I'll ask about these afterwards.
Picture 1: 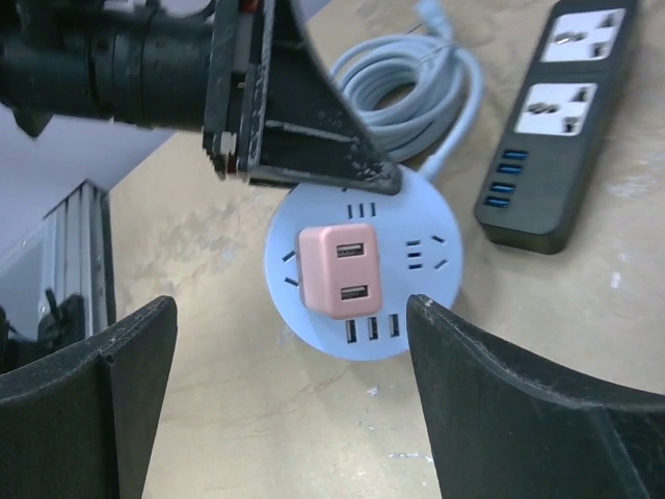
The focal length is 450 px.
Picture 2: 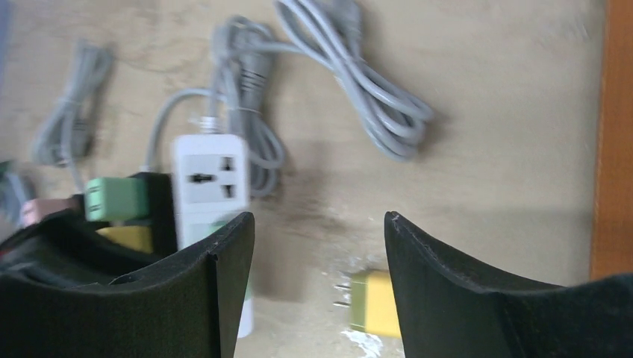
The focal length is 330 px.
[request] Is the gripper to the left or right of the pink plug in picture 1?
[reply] left
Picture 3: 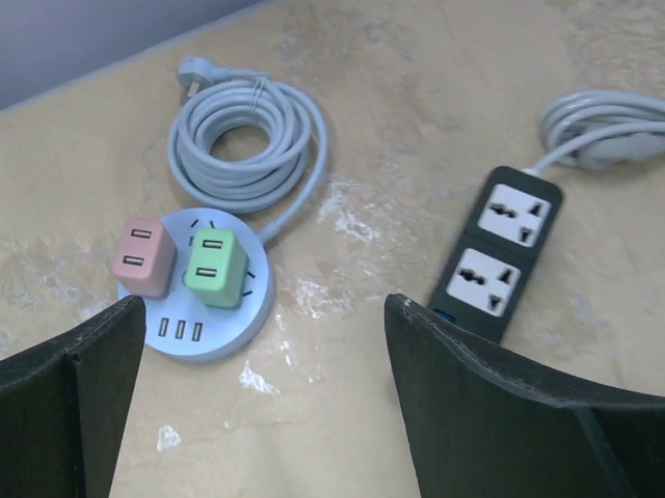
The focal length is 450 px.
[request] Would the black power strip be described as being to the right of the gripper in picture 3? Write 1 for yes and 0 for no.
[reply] 1
